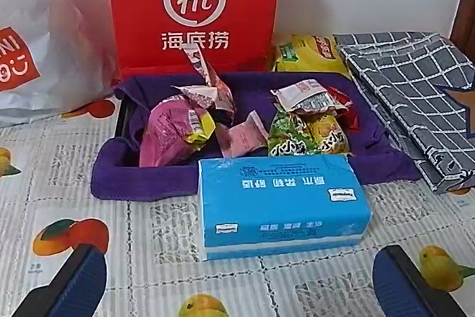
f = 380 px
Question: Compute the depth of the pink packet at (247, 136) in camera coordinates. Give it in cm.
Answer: That's 46.4 centimetres.

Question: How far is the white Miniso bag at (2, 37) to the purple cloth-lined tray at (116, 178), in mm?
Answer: The distance is about 248 millimetres.

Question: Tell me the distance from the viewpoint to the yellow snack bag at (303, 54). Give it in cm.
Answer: I'd estimate 61.2 centimetres.

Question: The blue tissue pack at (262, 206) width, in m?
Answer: Somewhere near 0.094 metres.

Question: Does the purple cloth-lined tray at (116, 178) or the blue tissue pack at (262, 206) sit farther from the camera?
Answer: The purple cloth-lined tray, by depth.

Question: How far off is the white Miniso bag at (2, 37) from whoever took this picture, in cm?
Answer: 41.2 centimetres.

